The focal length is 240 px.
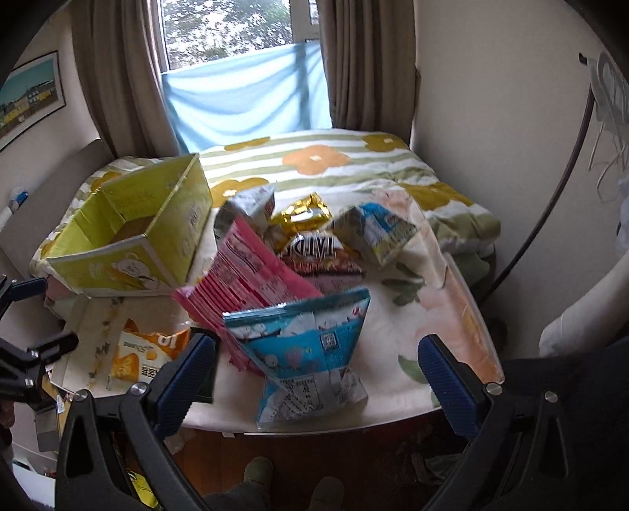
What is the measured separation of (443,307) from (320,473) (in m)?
0.818

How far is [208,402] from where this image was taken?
23.1 cm

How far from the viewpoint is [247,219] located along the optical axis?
29.4cm

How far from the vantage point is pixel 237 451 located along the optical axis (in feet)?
2.382

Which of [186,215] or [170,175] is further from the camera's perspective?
[170,175]

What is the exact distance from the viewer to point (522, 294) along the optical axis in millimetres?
577

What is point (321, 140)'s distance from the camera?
3.664ft

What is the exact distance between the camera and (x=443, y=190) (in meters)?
0.703

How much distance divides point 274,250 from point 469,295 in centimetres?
28.4

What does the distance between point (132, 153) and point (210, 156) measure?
0.803 meters

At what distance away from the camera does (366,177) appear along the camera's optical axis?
879 mm

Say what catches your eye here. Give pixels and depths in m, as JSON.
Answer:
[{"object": "wooden floor", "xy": [315, 456], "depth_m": 0.713}, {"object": "blue snack bag", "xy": [307, 350], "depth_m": 0.179}, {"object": "pink packet", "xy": [252, 279], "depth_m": 0.218}, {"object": "white floral table", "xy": [444, 315], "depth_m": 0.283}, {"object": "dark striped bag", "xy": [319, 252], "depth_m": 0.268}, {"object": "green-striped flowered quilt", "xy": [315, 161], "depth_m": 0.980}]

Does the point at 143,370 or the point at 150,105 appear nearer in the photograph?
the point at 143,370

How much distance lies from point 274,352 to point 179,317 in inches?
8.41

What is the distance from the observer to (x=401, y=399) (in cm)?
22.1

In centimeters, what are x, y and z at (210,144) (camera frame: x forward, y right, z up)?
(145.1, -74.4, 88.7)

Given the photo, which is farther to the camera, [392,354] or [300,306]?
[392,354]

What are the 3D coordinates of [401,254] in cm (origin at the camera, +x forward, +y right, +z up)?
(35.9, 13.4, 2.3)
